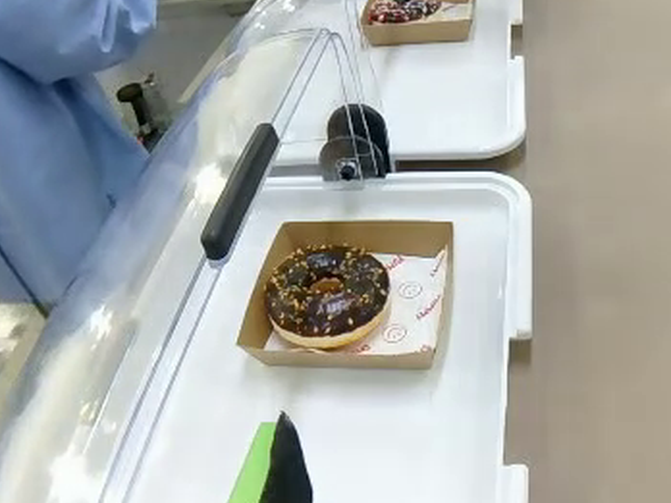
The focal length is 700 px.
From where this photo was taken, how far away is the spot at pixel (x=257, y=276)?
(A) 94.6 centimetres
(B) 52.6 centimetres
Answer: (B) 52.6 centimetres
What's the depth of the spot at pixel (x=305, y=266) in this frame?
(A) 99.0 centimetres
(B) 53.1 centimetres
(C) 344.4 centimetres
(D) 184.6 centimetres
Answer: (B) 53.1 centimetres
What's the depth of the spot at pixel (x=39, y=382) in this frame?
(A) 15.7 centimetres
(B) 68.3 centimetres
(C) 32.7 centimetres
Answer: (C) 32.7 centimetres
